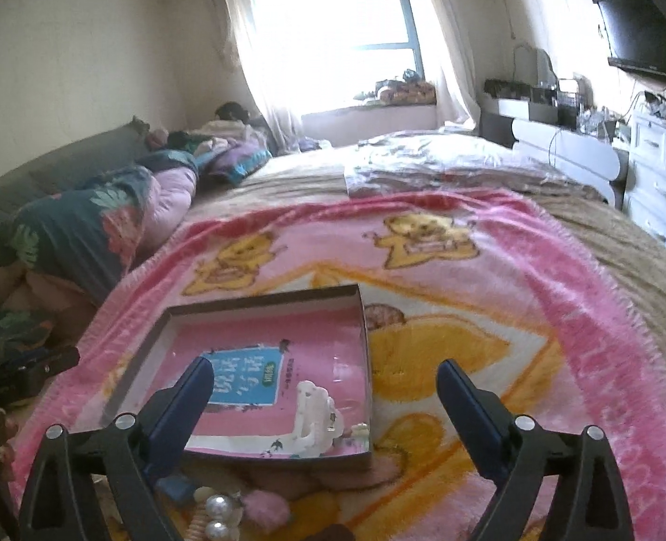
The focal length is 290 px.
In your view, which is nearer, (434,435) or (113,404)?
(434,435)

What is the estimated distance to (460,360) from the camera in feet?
0.910

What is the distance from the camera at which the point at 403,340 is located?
1.058 ft

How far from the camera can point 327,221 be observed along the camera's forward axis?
2.108 feet

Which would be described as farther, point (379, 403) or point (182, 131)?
point (182, 131)

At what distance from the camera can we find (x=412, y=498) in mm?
170

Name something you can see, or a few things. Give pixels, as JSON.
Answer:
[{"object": "window", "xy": [327, 34]}]

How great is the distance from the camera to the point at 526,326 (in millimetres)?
290

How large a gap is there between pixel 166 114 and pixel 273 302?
8.764 ft

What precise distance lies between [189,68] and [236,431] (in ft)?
10.485

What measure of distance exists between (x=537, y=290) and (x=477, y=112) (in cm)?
251.5

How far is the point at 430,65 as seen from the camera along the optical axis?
2.264 meters

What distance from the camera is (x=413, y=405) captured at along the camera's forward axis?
0.812ft

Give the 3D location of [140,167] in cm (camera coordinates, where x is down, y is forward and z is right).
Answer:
(-34.2, 74.0, -61.8)

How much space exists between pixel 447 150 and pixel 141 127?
204.1 cm

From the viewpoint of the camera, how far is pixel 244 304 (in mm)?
393

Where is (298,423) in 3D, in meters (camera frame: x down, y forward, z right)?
(0.132, 0.223, -0.029)

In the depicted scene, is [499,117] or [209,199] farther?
[499,117]
